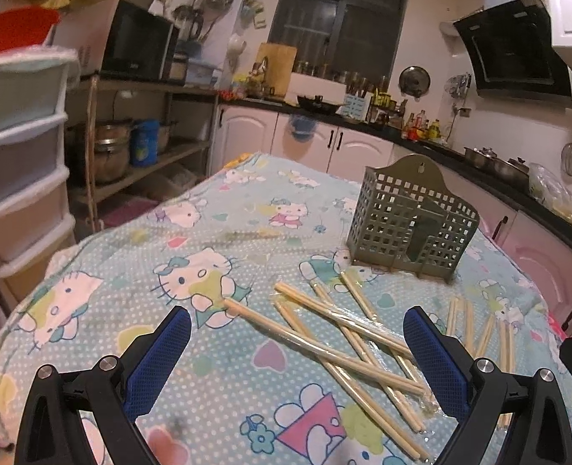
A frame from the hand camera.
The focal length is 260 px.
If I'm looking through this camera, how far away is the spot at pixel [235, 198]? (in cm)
The depth is 44.8cm.
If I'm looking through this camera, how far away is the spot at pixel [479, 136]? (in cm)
The depth is 134.1cm.
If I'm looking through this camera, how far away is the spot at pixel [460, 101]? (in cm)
The depth is 154.7cm.
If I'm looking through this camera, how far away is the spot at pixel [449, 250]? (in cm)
The depth is 32.3cm.
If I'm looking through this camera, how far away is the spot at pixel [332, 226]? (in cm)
The depth is 42.5cm.
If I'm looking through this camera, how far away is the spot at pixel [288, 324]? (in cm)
The depth is 22.2cm.
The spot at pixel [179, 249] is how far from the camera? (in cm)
Close to 28.0cm.
